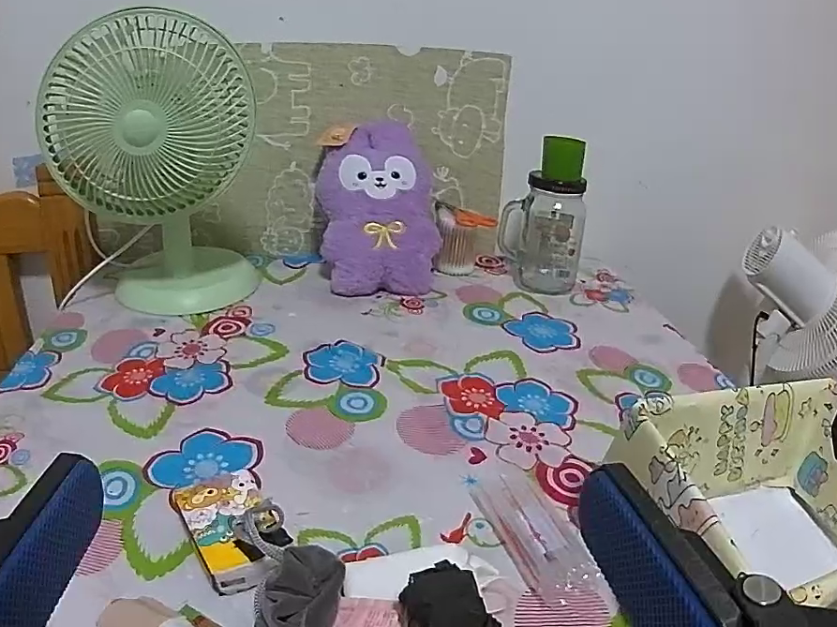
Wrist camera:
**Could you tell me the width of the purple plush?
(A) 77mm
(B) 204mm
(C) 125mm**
(C)

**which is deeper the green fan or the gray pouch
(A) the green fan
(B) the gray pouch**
(A)

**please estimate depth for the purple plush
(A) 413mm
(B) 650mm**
(B)

